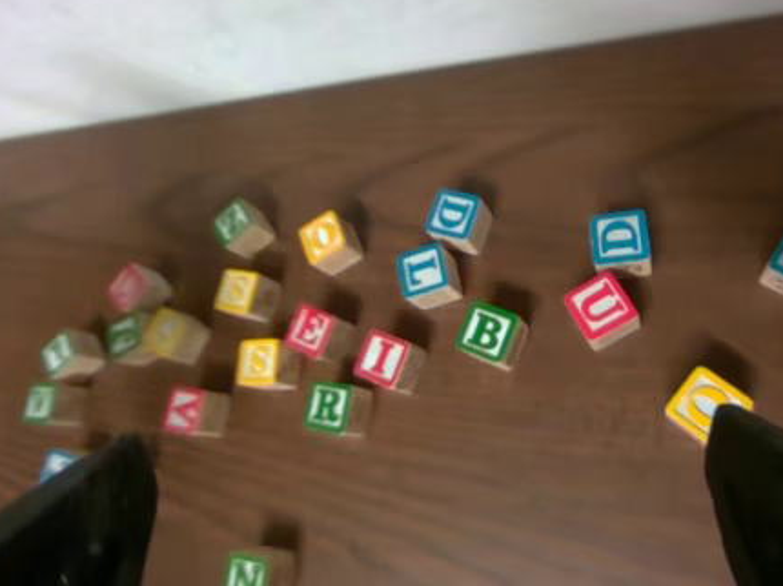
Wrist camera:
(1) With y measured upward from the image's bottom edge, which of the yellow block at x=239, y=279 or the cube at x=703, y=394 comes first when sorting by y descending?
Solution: the yellow block
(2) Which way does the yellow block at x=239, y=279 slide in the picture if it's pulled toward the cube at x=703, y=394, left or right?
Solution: right
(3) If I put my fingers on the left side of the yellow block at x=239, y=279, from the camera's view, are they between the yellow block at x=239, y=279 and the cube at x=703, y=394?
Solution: no
